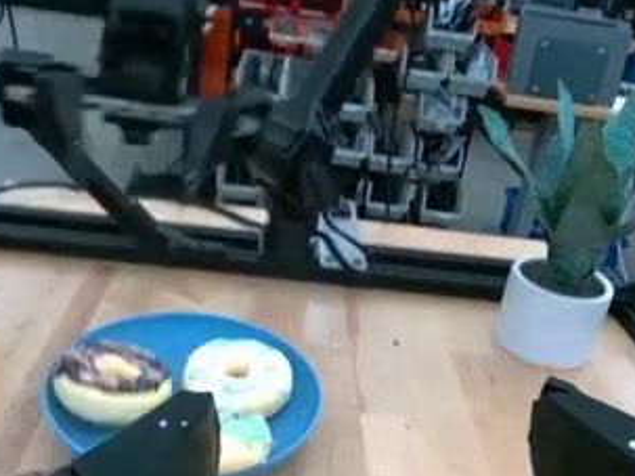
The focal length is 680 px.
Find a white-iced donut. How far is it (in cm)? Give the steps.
Pixel: (237, 370)
Endpoints: (183, 378), (292, 378)
Span in the image = 292 - 183 = 109 px
True span ~ 7.9 cm
Distance from the camera = focal length * true span / span in the image = 680 * 7.9 / 109 = 49.3 cm
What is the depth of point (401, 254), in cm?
75.2
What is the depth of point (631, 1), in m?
3.57
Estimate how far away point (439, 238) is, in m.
0.86
